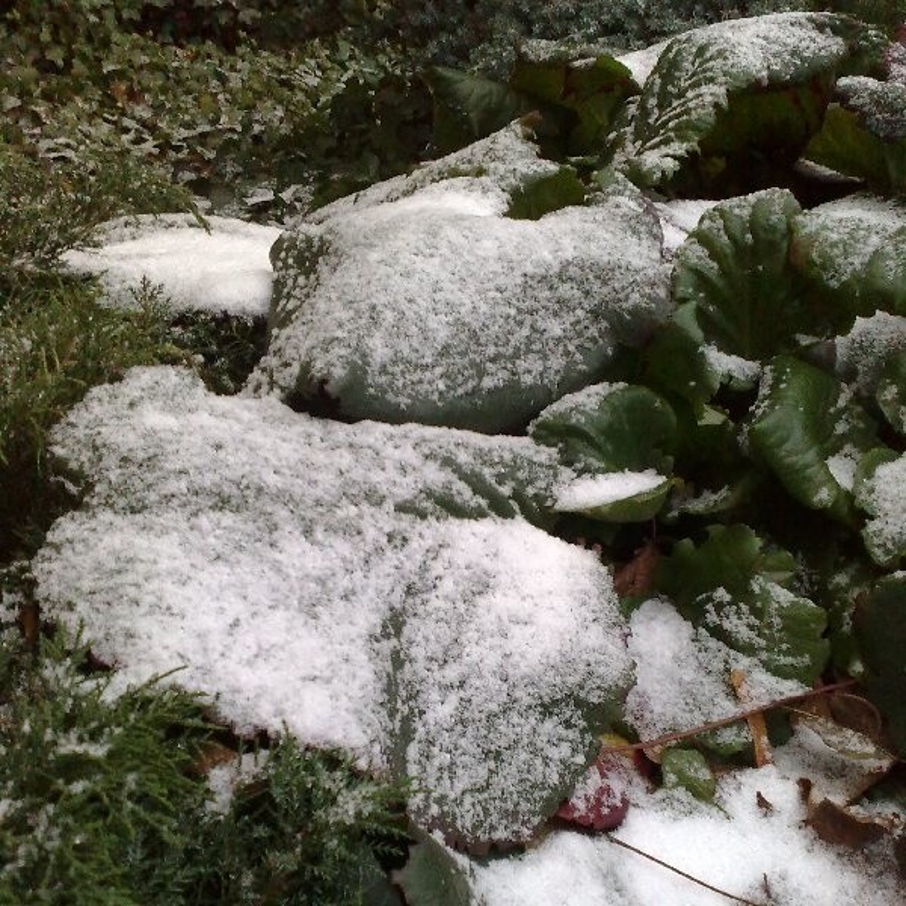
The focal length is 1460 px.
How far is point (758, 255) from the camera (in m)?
0.704
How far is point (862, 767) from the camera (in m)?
0.621
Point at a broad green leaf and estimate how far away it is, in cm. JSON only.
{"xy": [740, 95], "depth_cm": 77.6}
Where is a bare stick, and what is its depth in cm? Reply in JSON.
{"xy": [730, 719], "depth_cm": 62.0}
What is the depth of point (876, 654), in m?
0.623
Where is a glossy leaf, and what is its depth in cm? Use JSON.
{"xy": [743, 275], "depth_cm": 70.5}
